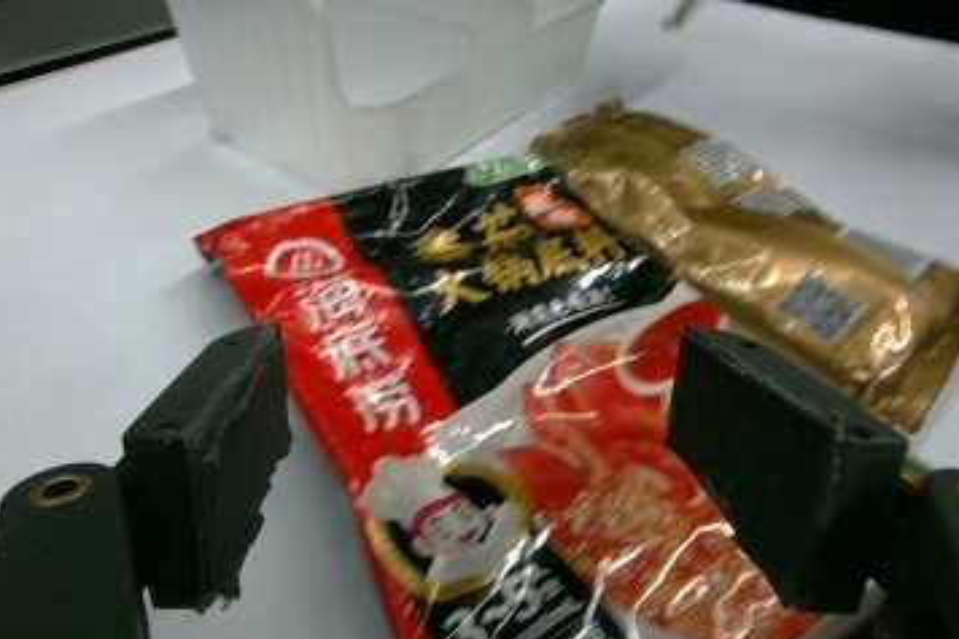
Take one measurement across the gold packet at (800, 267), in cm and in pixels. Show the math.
True span: about 18.3 cm
Endpoints: (561, 124), (954, 360)
Span in the image = sqrt((954 - 561)^2 + (360 - 124)^2) = 458 px
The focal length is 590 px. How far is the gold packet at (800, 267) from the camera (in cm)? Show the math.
Distance from the camera = focal length * true span / span in the image = 590 * 18.3 / 458 = 23.6 cm
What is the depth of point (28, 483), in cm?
6.3
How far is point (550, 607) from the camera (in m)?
0.12
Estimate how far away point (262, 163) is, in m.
0.30
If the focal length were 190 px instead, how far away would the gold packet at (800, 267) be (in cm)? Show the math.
Distance from the camera = focal length * true span / span in the image = 190 * 18.3 / 458 = 7.6 cm
